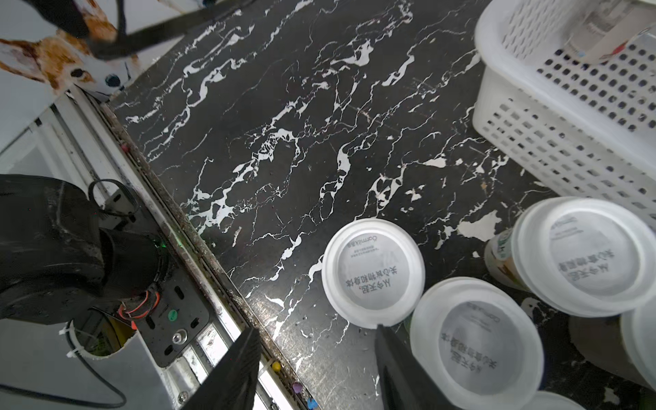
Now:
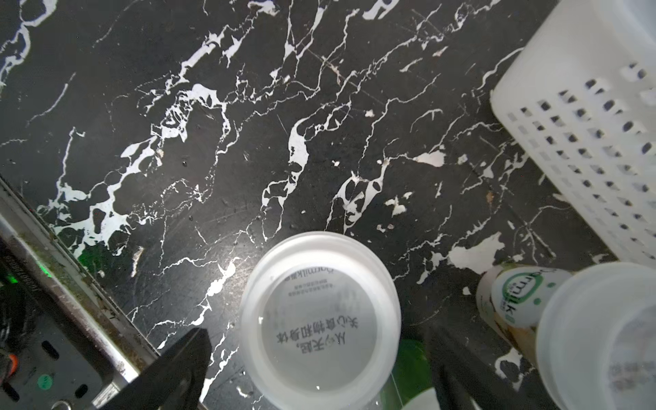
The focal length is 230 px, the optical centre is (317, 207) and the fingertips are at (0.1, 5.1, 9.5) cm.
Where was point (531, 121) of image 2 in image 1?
[496, 128]
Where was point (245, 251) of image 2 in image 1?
[308, 228]
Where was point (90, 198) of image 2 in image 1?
[212, 197]
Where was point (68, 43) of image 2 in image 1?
[210, 113]
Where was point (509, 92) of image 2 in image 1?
[479, 115]
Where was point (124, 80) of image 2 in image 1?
[239, 129]
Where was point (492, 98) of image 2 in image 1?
[473, 122]
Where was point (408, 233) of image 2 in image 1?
[424, 213]
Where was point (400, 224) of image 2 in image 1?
[418, 207]
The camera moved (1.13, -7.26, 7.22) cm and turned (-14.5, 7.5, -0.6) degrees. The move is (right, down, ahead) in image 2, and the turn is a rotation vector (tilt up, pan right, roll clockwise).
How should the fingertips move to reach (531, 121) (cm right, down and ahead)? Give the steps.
Same point in image 1: (496, 128)
Lens distortion: small
Corrected for the turn = (496, 128) rotated by (14.5, -7.5, 0.6) degrees = (471, 68)
Parallax in x = 471 − 531 = -60 px
Pixels from centre = 471 − 317 = 154 px
Depth = (focal length × move right − pixels from centre × move ahead) / parallax = (230 × 1.13 − 154 × 7.22) / (-60) = (259.9 − 1111.88) / (-60) = -851.98 / (-60) = 14.2 cm
Right of the camera ≈ 13.3 cm
Down from the camera ≈ -4.9 cm
From the fingertips = (right, down, depth) − fingertips = (13.3, -4.9, 14.2) − (0.1, 5.1, 9.5) = (13.2, -10.0, 4.7) cm
Between the fingers? no
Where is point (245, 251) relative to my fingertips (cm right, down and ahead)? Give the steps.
Same point in image 1: (308, 228)
Lens distortion: small
Corrected for the turn = (308, 228) rotated by (14.5, -7.5, 0.6) degrees = (277, 169)
Parallax in y = 169 − 251 = -82 px
Pixels from centre = 169 − 207 = -38 px
Depth = (focal length × move down − pixels from centre × move ahead) / parallax = (230 × (-7.26) − (-38) × 7.22) / (-82) = (-1669.8 − (-274.36)) / (-82) = -1395.44 / (-82) = 17.0 cm
Right of the camera ≈ -5.4 cm
Down from the camera ≈ 3.0 cm
From the fingertips = (right, down, depth) − fingertips = (-5.4, 3.0, 17.0) − (0.1, 5.1, 9.5) = (-5.5, -2.1, 7.5) cm
Between the fingers? no
